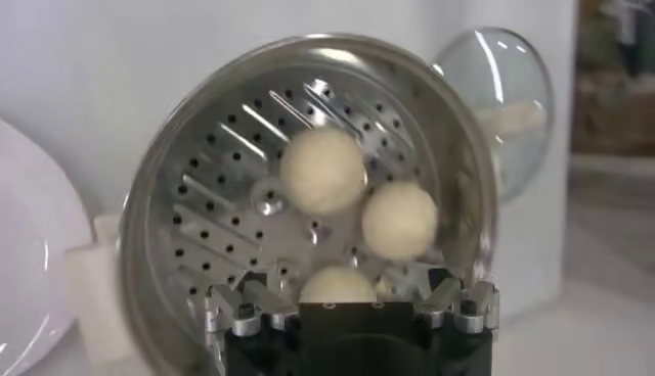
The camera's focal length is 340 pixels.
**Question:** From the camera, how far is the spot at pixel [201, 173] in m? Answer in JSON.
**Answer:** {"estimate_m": 0.270}

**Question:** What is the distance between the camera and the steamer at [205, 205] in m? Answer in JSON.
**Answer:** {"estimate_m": 0.276}

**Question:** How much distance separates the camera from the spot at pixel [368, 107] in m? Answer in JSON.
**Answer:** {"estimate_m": 0.319}

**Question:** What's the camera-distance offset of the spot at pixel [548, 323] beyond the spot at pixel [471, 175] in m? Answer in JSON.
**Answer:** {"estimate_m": 0.355}

